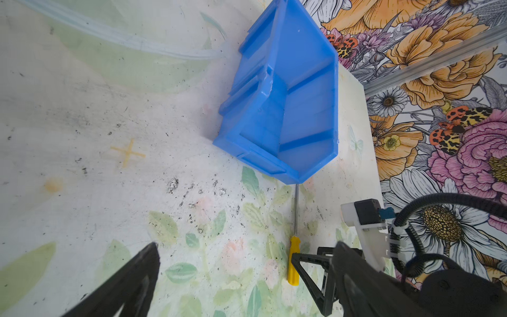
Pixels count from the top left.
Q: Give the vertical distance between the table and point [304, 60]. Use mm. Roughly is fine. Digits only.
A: 64
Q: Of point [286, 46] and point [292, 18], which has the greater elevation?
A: point [292, 18]
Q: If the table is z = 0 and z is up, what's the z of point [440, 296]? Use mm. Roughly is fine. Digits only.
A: 192
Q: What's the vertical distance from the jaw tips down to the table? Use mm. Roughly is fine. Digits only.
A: 149
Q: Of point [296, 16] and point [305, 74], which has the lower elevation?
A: point [305, 74]
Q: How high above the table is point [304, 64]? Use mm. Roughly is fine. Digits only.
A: 59
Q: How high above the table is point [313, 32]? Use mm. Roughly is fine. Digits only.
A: 105
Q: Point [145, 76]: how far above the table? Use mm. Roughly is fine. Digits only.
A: 0
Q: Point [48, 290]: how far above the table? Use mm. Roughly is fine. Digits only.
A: 0
